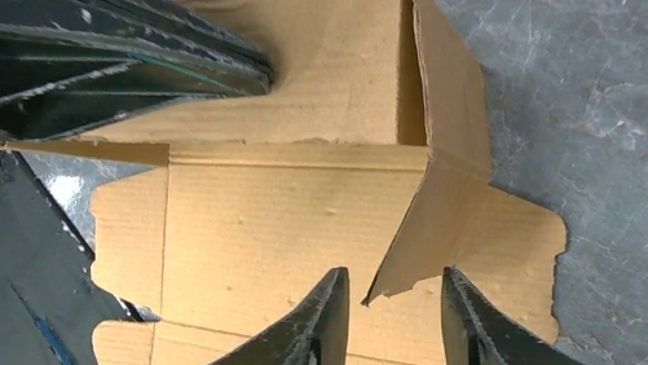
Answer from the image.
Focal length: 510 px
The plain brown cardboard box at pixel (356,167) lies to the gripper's left.
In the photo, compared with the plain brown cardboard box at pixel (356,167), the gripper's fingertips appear lower.
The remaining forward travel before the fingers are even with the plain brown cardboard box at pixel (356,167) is 9 centimetres.
